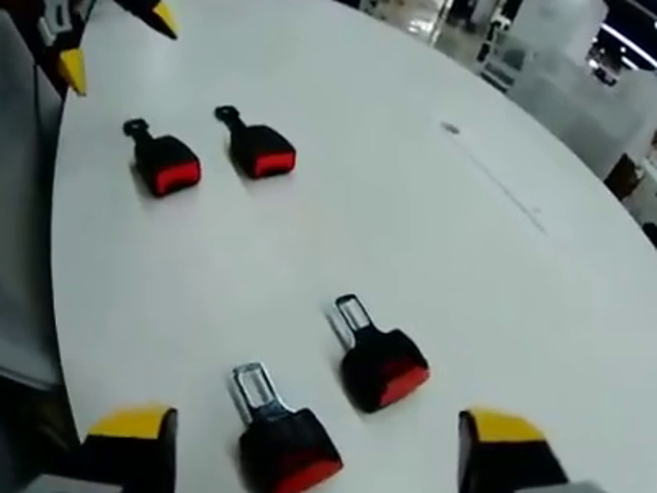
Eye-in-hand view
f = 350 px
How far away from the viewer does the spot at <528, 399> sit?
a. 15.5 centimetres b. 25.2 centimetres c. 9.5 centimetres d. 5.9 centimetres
b.
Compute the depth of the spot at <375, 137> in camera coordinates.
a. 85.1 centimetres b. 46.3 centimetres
b.
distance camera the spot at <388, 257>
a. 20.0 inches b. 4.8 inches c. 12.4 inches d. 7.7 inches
c.
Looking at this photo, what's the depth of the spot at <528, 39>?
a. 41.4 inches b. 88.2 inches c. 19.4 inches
b.
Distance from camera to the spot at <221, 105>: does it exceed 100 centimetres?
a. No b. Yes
a.
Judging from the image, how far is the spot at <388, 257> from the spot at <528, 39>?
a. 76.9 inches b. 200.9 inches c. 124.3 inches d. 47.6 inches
c.
